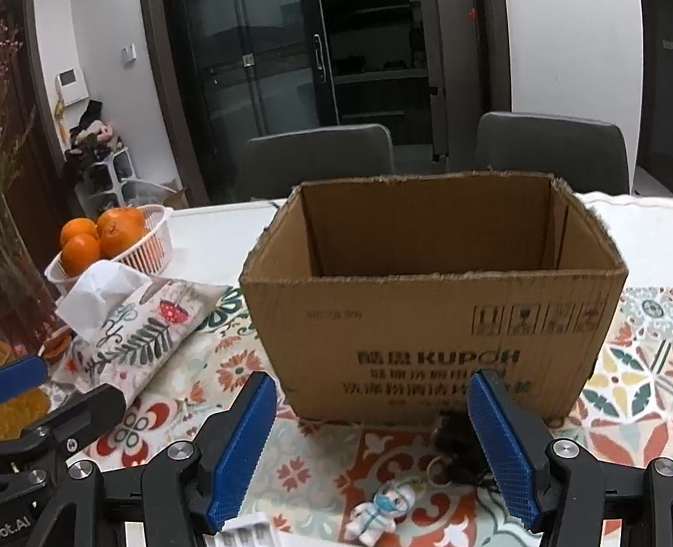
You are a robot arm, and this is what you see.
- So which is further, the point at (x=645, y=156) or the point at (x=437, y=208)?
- the point at (x=645, y=156)
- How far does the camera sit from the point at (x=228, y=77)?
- 1.50 meters
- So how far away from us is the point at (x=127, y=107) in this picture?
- 1.56 meters
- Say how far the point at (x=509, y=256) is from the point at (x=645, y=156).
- 3.56 meters
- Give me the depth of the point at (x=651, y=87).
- 2.04 meters
